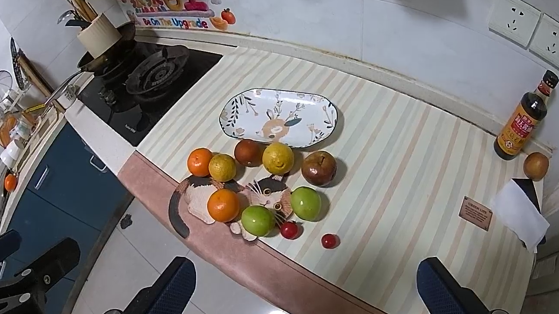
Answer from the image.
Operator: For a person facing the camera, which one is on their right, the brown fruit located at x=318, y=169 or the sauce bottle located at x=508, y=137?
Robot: the brown fruit
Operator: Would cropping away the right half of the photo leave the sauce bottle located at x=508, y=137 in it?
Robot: no
